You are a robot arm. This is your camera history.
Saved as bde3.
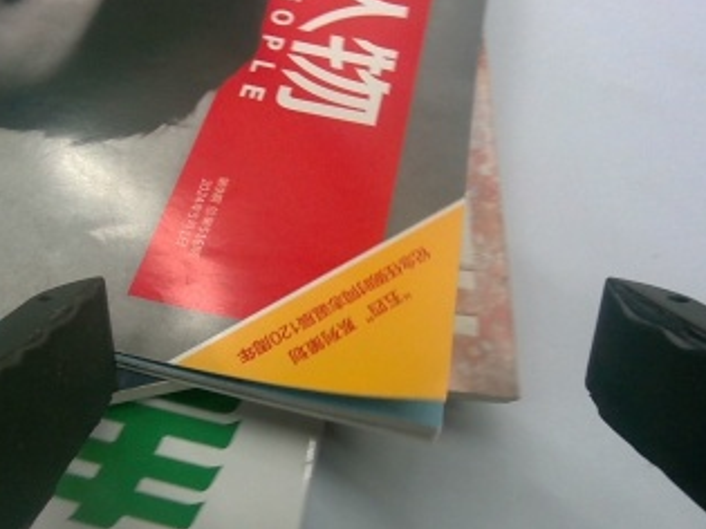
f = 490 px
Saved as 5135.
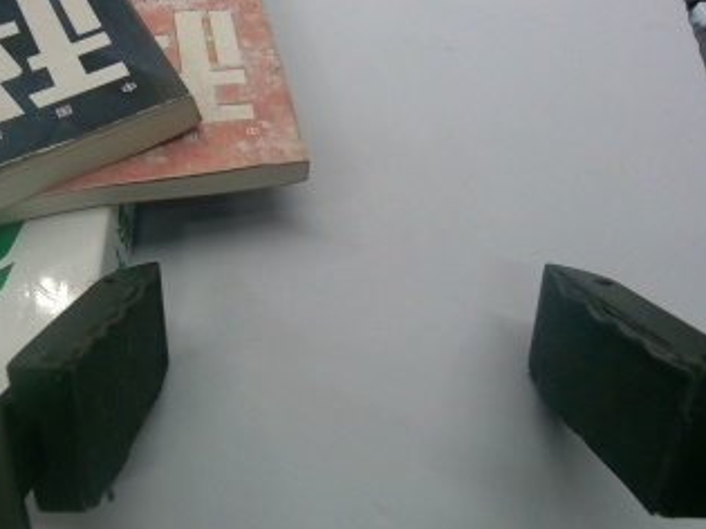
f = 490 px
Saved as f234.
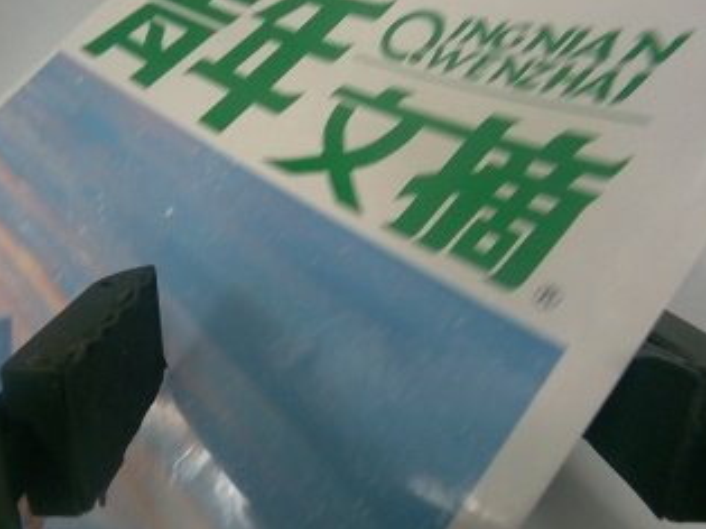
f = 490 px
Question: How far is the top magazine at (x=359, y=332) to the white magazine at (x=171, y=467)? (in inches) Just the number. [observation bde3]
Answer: 2

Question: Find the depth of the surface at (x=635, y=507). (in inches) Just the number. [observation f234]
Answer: 4

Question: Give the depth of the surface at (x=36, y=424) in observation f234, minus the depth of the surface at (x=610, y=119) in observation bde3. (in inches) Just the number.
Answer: -5

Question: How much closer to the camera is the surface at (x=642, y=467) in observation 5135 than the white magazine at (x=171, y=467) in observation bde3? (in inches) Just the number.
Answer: 1

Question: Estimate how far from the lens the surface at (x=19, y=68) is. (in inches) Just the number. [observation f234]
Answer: 7

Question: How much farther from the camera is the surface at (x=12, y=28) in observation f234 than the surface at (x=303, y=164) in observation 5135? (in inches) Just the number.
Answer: 3

